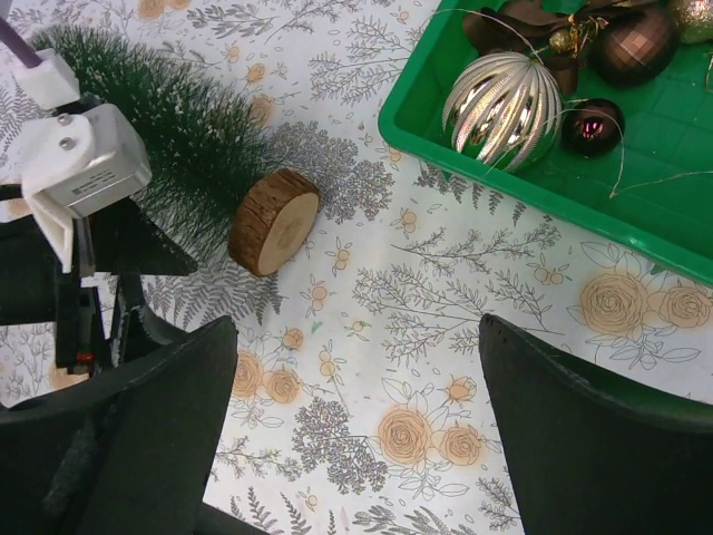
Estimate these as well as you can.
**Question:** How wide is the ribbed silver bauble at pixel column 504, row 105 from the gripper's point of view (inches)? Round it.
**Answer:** about 3 in

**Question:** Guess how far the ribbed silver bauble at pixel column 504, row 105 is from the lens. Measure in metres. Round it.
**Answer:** about 0.25 m

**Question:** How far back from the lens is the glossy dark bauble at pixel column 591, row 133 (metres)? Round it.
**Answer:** about 0.28 m

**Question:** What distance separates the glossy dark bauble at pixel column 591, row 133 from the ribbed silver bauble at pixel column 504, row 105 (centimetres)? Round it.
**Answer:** about 7 cm

